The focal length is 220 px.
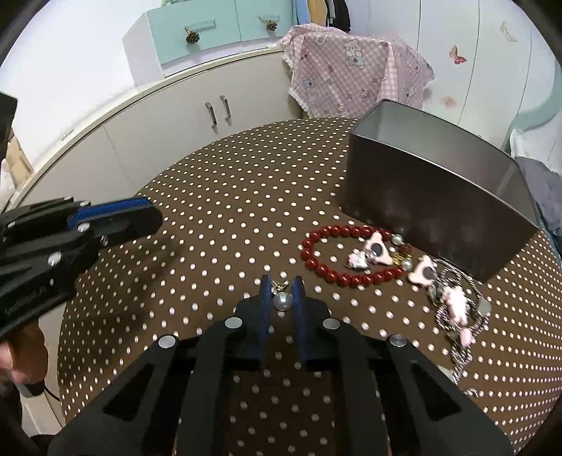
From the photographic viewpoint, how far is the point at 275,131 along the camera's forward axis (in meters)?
0.254

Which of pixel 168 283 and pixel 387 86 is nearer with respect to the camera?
pixel 168 283

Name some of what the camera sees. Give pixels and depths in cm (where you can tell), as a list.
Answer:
- red bead bracelet [346,254]
- pearl earring [282,300]: 11.7 cm
- grey metal box [436,196]: 10.0 cm

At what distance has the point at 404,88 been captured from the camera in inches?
29.62

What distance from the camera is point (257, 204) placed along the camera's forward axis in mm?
176

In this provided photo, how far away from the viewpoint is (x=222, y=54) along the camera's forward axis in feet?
2.076

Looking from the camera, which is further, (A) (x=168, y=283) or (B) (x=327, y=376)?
(A) (x=168, y=283)

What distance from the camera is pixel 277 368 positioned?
0.323 ft

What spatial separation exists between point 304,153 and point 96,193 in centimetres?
60.8

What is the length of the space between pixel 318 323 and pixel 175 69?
0.849m

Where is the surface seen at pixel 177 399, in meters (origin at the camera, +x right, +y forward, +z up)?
(-0.032, 0.047, -0.054)

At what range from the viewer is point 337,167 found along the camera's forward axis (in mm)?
197

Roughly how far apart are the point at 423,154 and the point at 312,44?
2.930 feet

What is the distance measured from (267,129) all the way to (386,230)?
19.6 centimetres

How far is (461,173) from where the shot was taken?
0.480 ft

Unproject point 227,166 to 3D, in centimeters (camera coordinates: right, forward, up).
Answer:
(-5.4, 21.4, 6.4)

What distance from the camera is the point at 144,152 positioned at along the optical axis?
53.9 cm

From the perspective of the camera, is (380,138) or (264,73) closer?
(380,138)
